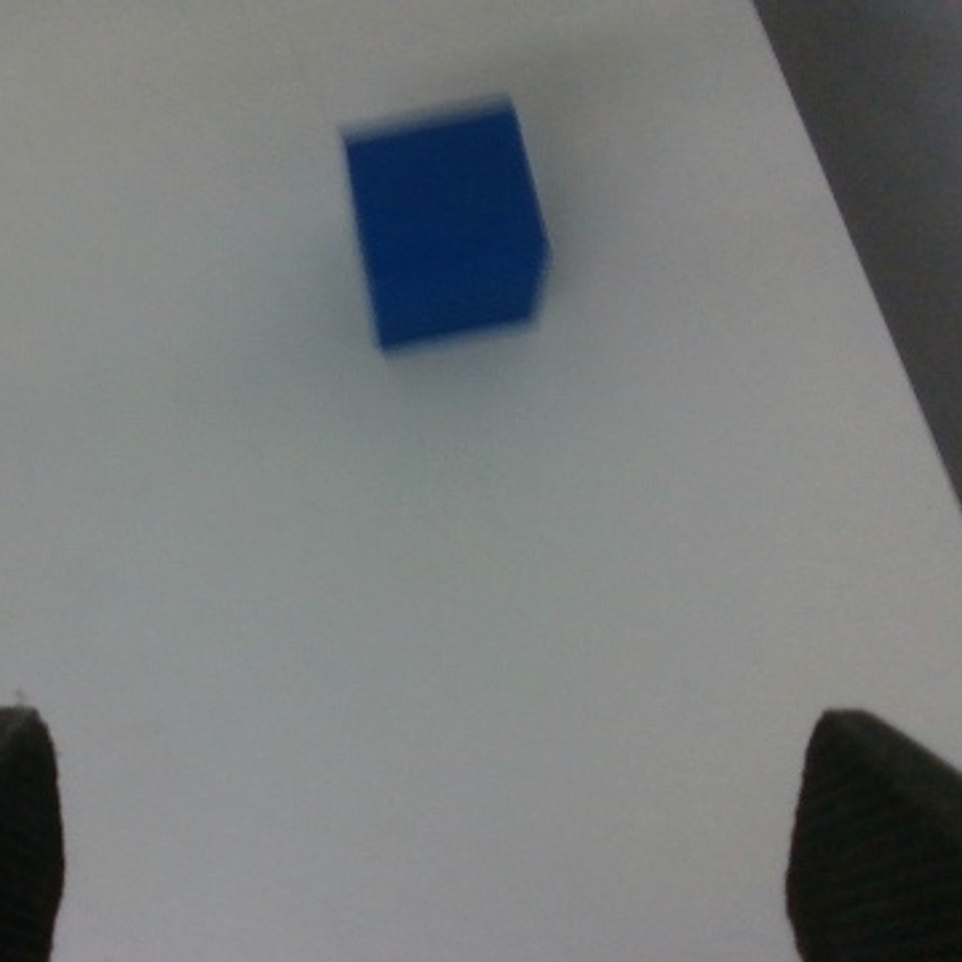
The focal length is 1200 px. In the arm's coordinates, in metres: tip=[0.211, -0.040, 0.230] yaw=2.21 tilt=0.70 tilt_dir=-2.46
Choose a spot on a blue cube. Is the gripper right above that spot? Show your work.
Blue cube: at (444, 191)
Going straight down, the gripper lands at: (416, 887)
Error right in the image ≈ 0.012 m
Error up in the image ≈ 0.178 m
Image right, in the arm's axes = (cos(yaw), sin(yaw)) = (cos(2.21), sin(2.21)) = (-0.597, 0.803)
Image up, in the arm's axes = (-sin(yaw), cos(yaw)) = (-0.803, -0.597)
Move = error right * image right + error up * image up = 0.012 * (-0.597, 0.803) + 0.178 * (-0.803, -0.597) = (-0.150, -0.097) m
Goal = tip + move = (0.211, -0.040) + (-0.150, -0.097) = (0.061, -0.137) m
Length of the move = sqrt((-0.150)^2 + (-0.097)^2) = 0.179 m
Lined up (within 0.02 m)? 0.179 >= 0.02, so no
